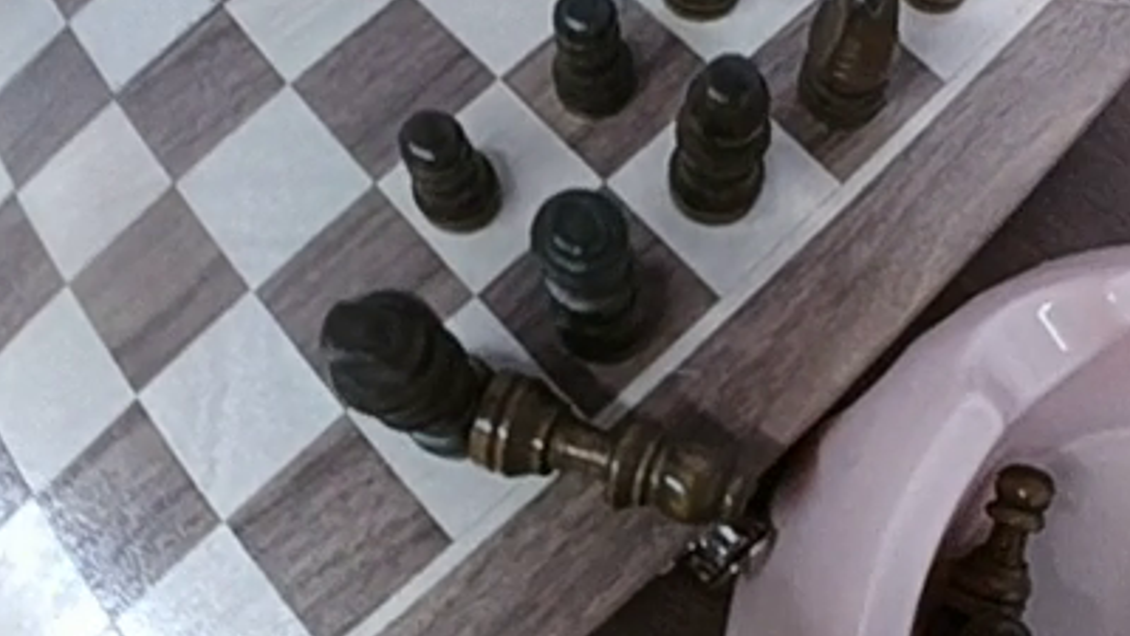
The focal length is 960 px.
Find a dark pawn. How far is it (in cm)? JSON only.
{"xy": [453, 173], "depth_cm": 15.2}
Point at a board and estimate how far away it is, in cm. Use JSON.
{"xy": [57, 250], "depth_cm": 17.5}
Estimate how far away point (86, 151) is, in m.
0.182
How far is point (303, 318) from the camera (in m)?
0.168
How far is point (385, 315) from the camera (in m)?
0.115
